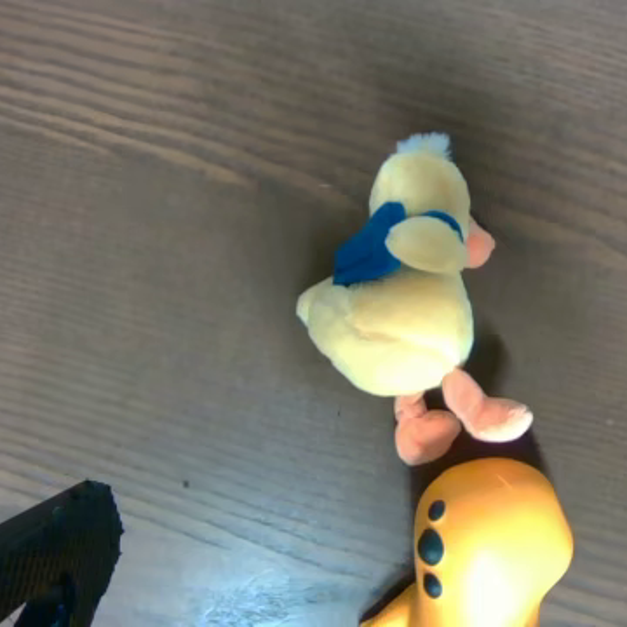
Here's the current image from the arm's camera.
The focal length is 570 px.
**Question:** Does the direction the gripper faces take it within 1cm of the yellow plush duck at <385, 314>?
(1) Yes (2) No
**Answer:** 2

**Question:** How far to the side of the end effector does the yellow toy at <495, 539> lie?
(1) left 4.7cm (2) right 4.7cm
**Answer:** 2

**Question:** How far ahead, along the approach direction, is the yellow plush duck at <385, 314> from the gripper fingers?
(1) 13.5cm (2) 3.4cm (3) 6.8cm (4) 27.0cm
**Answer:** 1

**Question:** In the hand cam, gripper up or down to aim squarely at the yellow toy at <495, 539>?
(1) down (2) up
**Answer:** 1

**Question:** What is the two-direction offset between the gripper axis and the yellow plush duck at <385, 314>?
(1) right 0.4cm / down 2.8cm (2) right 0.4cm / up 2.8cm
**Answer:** 1

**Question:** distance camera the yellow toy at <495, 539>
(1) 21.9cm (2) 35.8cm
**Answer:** 1

